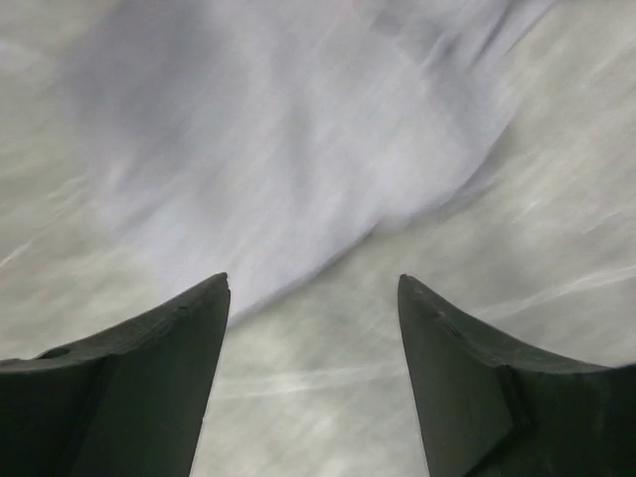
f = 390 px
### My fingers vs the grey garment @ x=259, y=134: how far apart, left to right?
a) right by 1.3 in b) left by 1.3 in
b) left by 1.3 in

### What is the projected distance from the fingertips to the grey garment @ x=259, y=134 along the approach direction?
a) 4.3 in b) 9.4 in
a) 4.3 in

